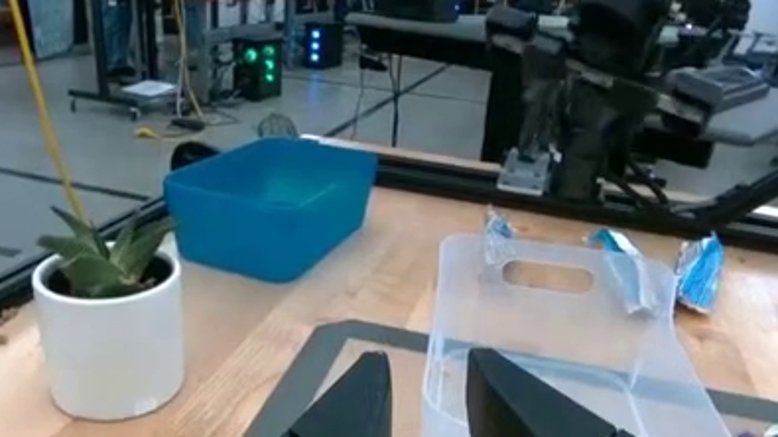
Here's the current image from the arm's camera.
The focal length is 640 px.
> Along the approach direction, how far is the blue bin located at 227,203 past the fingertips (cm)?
roughly 39.5 cm
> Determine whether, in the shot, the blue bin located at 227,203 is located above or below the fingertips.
above
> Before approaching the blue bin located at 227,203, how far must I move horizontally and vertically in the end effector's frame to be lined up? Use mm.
122 mm to the left, 77 mm down
